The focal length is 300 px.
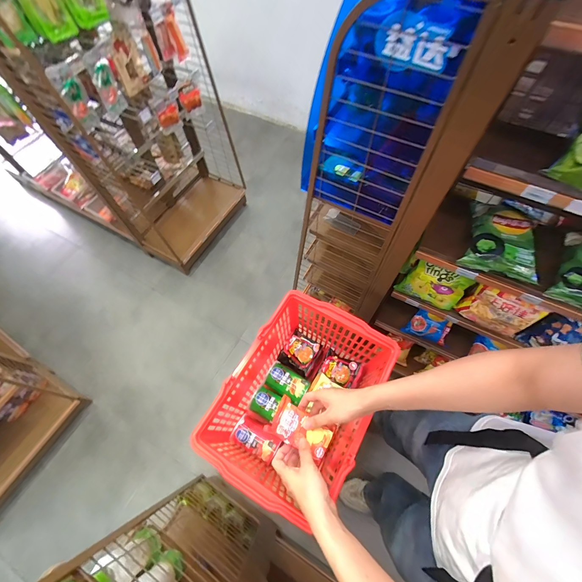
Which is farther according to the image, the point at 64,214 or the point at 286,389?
the point at 64,214

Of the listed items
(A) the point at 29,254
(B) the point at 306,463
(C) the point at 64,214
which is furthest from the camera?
(C) the point at 64,214

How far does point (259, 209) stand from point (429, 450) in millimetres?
1730

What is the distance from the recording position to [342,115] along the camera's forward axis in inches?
20.11

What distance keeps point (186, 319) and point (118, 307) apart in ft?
1.298

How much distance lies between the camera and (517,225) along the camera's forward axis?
2.430 feet

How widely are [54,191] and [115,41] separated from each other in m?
1.193

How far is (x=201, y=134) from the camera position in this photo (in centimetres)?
174.4

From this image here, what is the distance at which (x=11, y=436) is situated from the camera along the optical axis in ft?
4.276

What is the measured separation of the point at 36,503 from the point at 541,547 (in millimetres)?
1775

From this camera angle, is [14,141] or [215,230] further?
[14,141]

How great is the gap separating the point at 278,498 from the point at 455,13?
745 millimetres

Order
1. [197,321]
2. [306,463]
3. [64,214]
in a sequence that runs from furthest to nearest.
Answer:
1. [64,214]
2. [197,321]
3. [306,463]

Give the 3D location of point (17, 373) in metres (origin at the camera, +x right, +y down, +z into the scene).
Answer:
(-1.115, 0.338, 1.239)

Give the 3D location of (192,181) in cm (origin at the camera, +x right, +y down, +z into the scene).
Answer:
(-65.7, -73.6, 203.5)

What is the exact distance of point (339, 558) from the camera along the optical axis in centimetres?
39.8

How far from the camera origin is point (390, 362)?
2.222 ft

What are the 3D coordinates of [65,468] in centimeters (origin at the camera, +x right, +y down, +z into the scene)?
(-101.0, 79.6, 136.0)

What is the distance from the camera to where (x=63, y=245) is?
6.434 feet

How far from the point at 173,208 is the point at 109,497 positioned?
159.0cm

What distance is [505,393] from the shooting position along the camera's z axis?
0.414 meters

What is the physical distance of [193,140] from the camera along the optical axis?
177.1 cm

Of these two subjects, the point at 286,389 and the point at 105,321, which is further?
the point at 105,321
